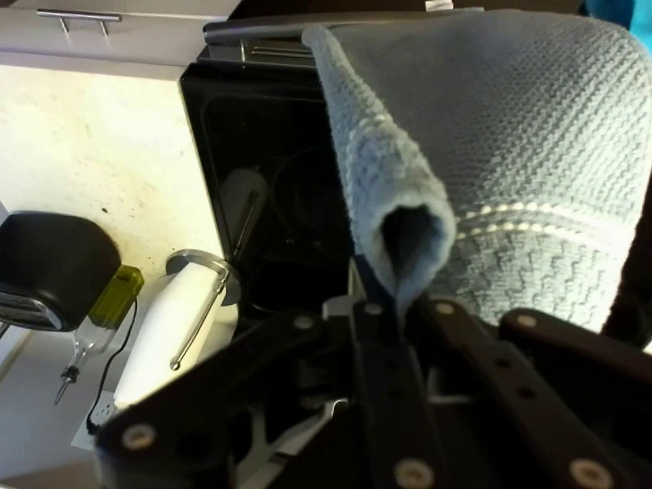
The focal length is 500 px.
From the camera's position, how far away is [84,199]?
914mm

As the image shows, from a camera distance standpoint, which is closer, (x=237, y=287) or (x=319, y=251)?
(x=319, y=251)

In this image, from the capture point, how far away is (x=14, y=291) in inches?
33.33

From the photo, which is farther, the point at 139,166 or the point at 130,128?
the point at 139,166

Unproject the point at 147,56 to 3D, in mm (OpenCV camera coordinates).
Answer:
(-269, -284, 734)

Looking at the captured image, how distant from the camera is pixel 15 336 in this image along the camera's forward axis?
3.728 ft

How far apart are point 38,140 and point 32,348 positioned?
550 mm

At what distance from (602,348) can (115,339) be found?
1073 mm

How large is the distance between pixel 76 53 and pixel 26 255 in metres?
0.391

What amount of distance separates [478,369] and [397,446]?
0.100ft

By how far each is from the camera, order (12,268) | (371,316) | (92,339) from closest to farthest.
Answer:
1. (371,316)
2. (12,268)
3. (92,339)

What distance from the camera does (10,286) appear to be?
84.8 centimetres

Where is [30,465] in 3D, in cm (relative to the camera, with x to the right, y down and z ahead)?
(-58.3, 43.8, 95.0)

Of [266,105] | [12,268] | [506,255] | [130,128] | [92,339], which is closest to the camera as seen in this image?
[506,255]

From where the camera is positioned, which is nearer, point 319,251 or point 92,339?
point 319,251

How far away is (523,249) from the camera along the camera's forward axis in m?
0.168

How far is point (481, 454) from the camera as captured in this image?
8.5 cm

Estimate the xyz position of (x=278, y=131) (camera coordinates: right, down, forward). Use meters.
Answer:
(-0.068, -0.161, 0.704)

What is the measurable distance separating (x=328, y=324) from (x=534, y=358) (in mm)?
49

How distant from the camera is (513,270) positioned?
0.549 feet

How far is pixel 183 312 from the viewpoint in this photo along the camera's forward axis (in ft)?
2.958

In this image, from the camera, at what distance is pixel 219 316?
108.9 centimetres

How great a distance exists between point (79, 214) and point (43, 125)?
0.214m
